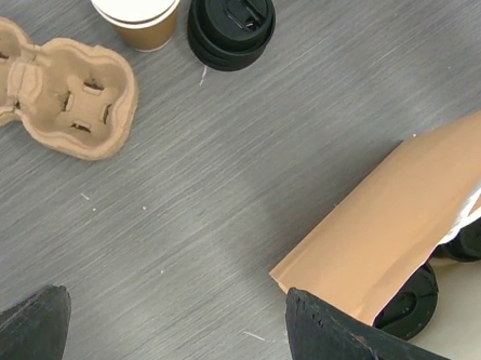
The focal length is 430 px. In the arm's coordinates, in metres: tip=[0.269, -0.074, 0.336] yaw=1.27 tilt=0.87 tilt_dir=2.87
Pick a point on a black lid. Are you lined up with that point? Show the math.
Black lid: pixel (231, 22)
Spot straight below the gripper: (191, 254)
Error right in the picture: about 0.042 m
Error up in the picture: about 0.230 m
Picture right, in the arm's axes = (cos(yaw), sin(yaw)) = (cos(1.27), sin(1.27)) = (0.296, 0.955)
Picture up, in the arm's axes = (-sin(yaw), cos(yaw)) = (-0.955, 0.296)
Move = error right * picture right + error up * picture up = 0.042 * (0.296, 0.955) + 0.230 * (-0.955, 0.296) = (-0.207, 0.108) m
Target = tip + move = (0.269, -0.074) + (-0.207, 0.108) = (0.062, 0.034) m
Length of the move = sqrt((-0.207)^2 + 0.108^2) = 0.233 m
Lined up (within 0.02 m)? 0.233 >= 0.02, so no
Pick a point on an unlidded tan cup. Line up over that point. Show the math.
Unlidded tan cup: pixel (139, 7)
Spot straight below the gripper: (191, 254)
Error right in the picture: about -0.041 m
Error up in the picture: about 0.214 m
Picture right, in the arm's axes = (cos(yaw), sin(yaw)) = (cos(1.27), sin(1.27)) = (0.296, 0.955)
Picture up, in the arm's axes = (-sin(yaw), cos(yaw)) = (-0.955, 0.296)
Move = error right * picture right + error up * picture up = -0.041 * (0.296, 0.955) + 0.214 * (-0.955, 0.296) = (-0.217, 0.024) m
Target = tip + move = (0.269, -0.074) + (-0.217, 0.024) = (0.052, -0.050) m
Length of the move = sqrt((-0.217)^2 + 0.024^2) = 0.218 m
Already lined up (within 0.02 m)? 0.218 >= 0.02, so no
